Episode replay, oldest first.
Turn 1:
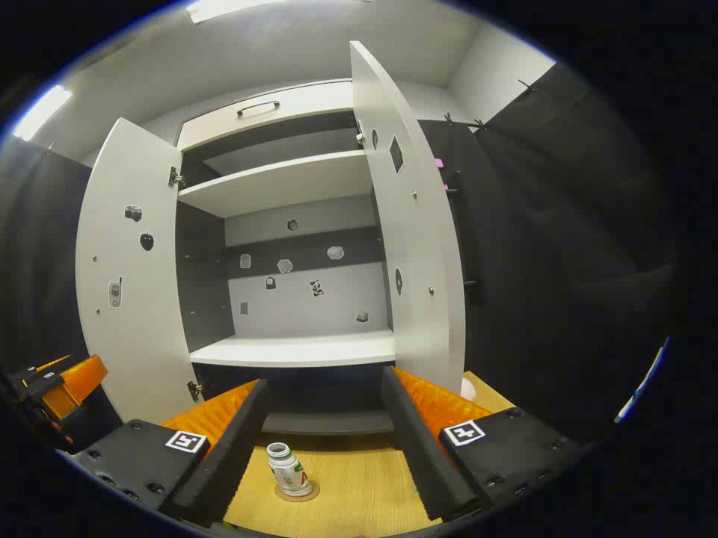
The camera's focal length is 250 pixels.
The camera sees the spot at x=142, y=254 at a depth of 32.3 centimetres.
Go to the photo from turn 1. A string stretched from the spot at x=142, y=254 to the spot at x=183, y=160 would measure 32.6 centimetres.
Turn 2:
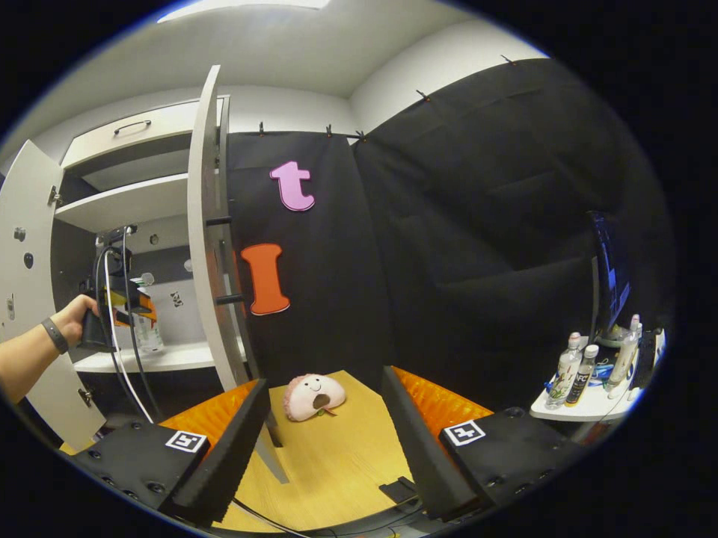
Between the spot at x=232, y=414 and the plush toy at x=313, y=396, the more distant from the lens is the plush toy at x=313, y=396.
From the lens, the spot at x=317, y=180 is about 107.2 centimetres away.
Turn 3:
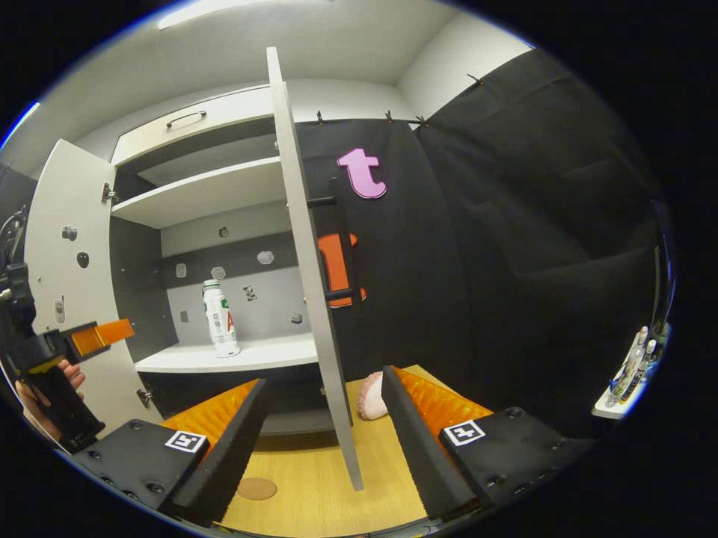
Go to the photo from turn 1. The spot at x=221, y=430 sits 6.8 centimetres from the camera.
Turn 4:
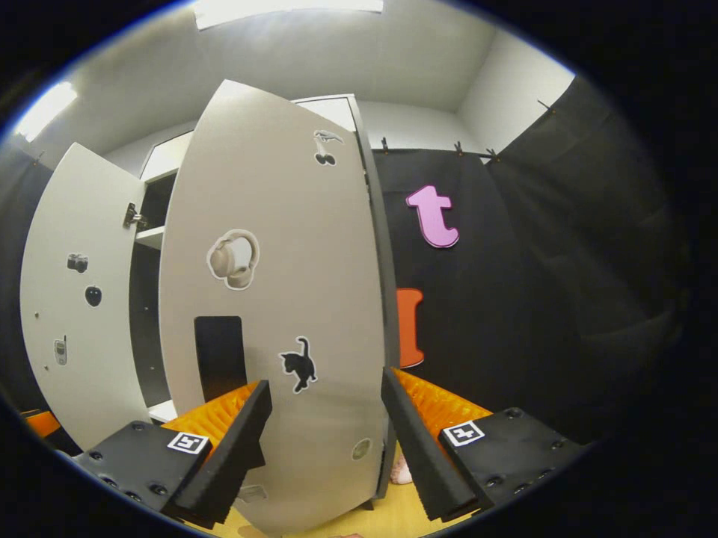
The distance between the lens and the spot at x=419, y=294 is 82.9 centimetres.
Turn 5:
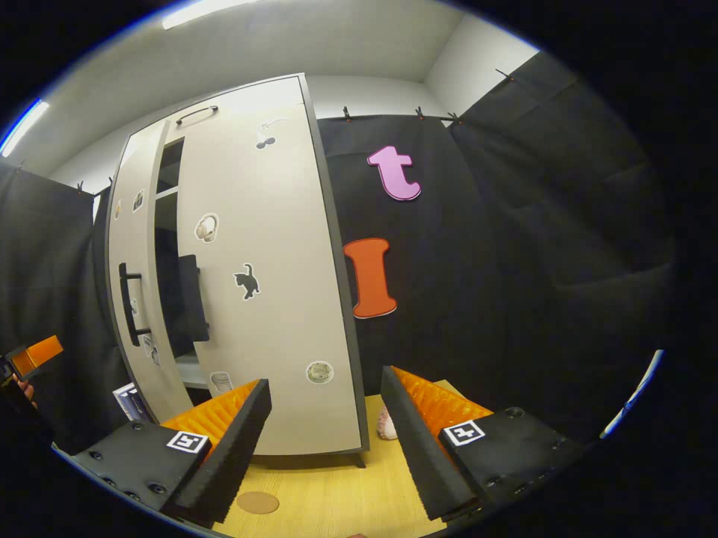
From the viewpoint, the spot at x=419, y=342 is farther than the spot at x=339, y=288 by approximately 53.1 centimetres.
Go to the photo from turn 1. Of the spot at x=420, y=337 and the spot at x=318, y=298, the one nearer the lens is the spot at x=420, y=337.
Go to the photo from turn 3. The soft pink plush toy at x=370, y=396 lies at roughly 71.4 centimetres from the camera.
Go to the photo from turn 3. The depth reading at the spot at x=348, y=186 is 97.4 centimetres.
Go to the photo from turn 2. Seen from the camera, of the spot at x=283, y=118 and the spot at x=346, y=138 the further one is the spot at x=283, y=118.
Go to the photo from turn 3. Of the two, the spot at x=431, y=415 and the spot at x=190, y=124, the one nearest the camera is the spot at x=431, y=415.
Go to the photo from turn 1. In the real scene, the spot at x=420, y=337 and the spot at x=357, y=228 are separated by 57.9 centimetres, point to point.
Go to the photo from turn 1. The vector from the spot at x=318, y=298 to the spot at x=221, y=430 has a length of 72.1 centimetres.
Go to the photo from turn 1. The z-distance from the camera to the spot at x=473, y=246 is 93.6 centimetres.
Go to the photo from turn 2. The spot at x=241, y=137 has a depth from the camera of 91.7 centimetres.
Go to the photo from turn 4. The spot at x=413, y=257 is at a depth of 85.6 centimetres.
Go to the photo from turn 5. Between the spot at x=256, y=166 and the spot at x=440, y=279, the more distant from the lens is the spot at x=440, y=279.
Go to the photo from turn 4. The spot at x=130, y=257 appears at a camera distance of 32.4 centimetres.
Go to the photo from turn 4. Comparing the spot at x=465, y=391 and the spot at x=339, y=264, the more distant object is the spot at x=465, y=391.
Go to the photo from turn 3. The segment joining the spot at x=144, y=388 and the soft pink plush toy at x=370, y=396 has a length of 70.6 centimetres.
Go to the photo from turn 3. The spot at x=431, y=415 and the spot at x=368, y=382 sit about 75.5 centimetres from each other.
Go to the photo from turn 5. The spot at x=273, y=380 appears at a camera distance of 34.0 centimetres.
